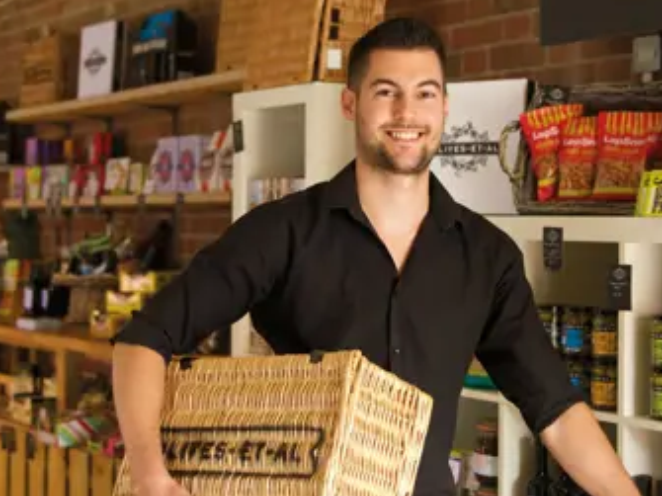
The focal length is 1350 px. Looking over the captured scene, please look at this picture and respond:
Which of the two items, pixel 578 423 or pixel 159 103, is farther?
pixel 159 103

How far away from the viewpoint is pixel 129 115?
585 cm

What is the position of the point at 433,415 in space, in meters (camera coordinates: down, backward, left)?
(0.27, -2.14, -0.16)

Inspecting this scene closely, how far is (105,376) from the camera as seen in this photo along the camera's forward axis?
17.5 feet

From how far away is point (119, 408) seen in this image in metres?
1.90

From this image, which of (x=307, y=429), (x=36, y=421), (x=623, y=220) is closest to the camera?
(x=307, y=429)

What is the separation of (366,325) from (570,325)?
1.05 meters

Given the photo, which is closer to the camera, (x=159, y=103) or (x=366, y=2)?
(x=366, y=2)

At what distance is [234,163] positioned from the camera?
422 cm

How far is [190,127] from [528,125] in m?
2.49

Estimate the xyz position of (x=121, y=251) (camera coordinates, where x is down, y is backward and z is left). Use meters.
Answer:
(0.02, -5.36, 0.83)

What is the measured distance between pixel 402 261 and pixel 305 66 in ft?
6.02

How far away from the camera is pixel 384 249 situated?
2.15 metres

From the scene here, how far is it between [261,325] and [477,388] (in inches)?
46.7

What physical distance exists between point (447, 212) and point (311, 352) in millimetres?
376

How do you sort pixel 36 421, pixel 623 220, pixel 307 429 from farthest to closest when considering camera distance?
pixel 36 421, pixel 623 220, pixel 307 429

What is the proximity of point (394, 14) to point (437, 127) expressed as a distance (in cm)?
226

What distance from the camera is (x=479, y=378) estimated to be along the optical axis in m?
3.29

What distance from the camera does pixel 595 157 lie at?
3000 millimetres

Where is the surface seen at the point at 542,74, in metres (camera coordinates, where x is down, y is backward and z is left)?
(-0.48, -3.70, -0.58)

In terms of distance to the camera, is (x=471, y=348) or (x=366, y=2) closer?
(x=471, y=348)

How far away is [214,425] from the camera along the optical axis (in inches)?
73.9

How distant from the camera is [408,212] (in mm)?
2175
